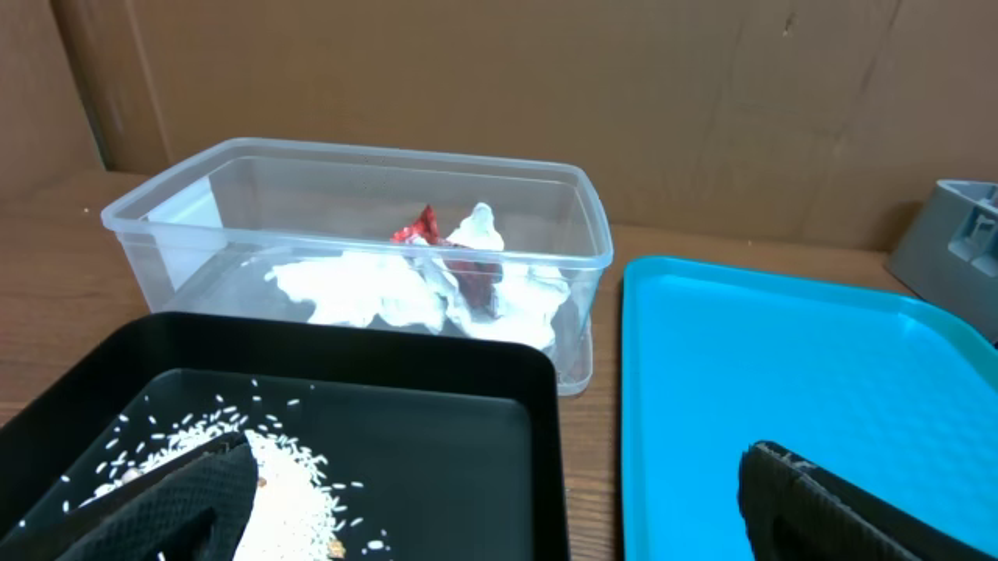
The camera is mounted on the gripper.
Projected onto the approach axis, the distance from the fingertips to the black tray at pixel (424,412) comes to 18 centimetres.
Measured sideways from the fingers, the position of the black tray at pixel (424,412) is 5 centimetres to the left.
